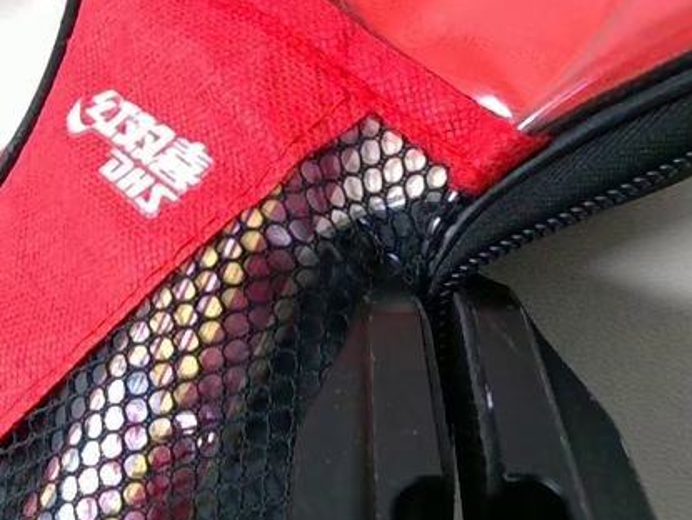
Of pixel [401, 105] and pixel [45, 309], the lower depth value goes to pixel [401, 105].
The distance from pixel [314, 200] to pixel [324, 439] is 4.1cm.
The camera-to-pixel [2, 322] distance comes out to 12.1cm.
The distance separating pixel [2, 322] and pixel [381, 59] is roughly 8.3cm.
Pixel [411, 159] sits 9.0cm from the camera.
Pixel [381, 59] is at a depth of 9.3cm.
